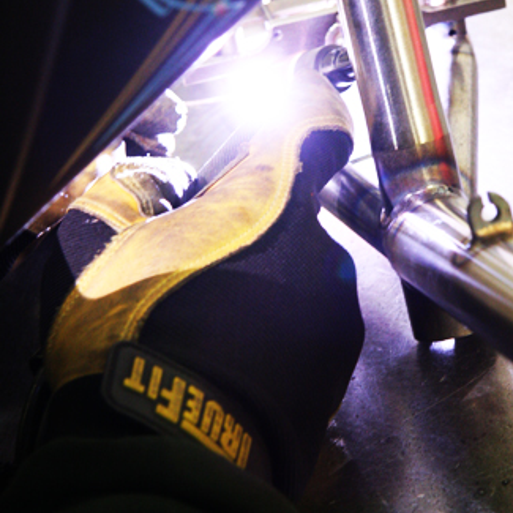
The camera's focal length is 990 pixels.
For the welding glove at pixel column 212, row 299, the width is 142 mm.
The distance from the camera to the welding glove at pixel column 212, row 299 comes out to 422 mm.
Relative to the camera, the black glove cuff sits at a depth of 365 mm.
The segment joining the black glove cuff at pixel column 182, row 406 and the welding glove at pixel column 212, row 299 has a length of 66 mm.
